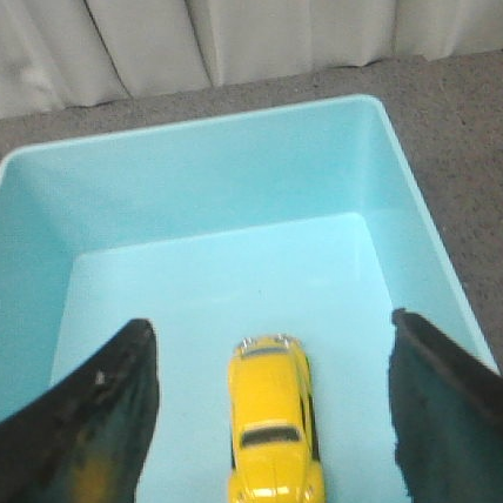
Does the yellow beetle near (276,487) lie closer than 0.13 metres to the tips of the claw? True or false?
False
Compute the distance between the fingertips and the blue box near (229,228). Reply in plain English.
Measured at the fingertips, my distance to the blue box near (229,228) is 0.316 metres.
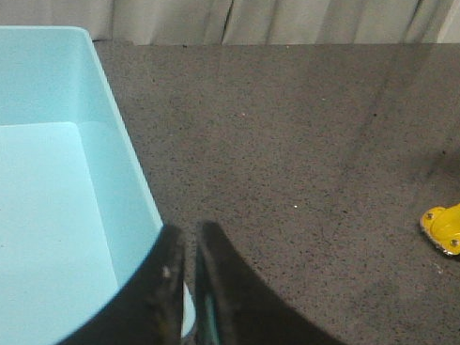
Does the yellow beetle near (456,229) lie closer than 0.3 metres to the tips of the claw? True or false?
False
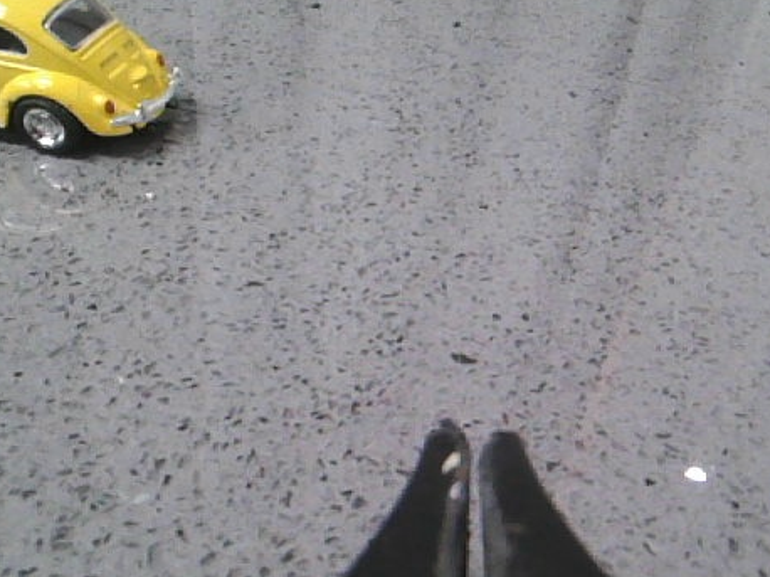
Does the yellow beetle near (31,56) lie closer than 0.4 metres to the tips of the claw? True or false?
True
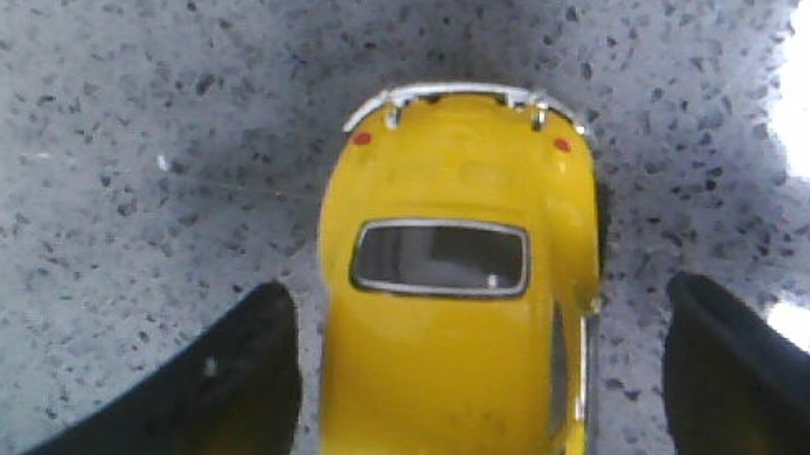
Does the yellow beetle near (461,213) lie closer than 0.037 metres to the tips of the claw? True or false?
True
